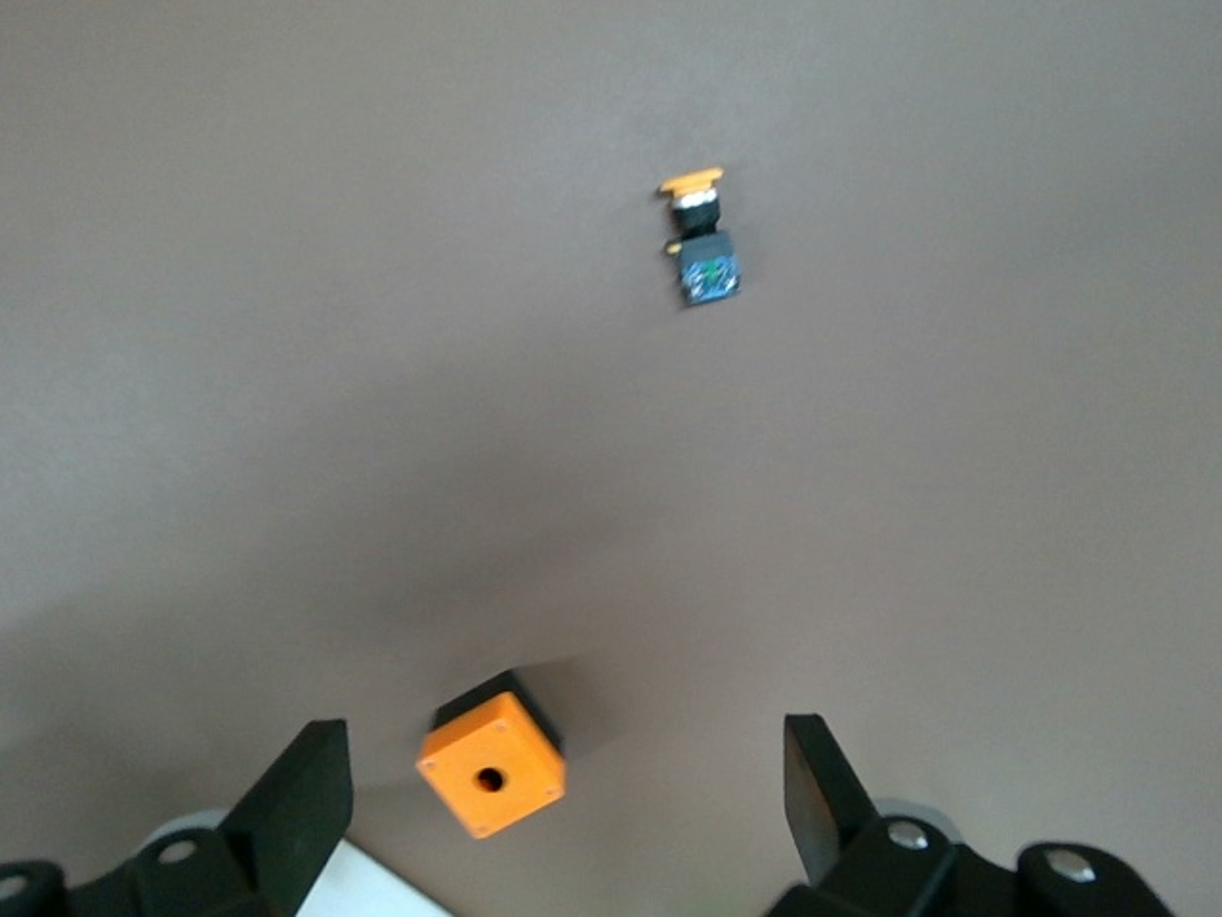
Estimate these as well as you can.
Input: For my lab report, what is the width of the orange box located at column 489, row 755 (millimetres)? Leave out the unit.
Output: 94
Input: Find the depth of the orange box located at column 489, row 755. Use millimetres. Leave out the unit.
Output: 509
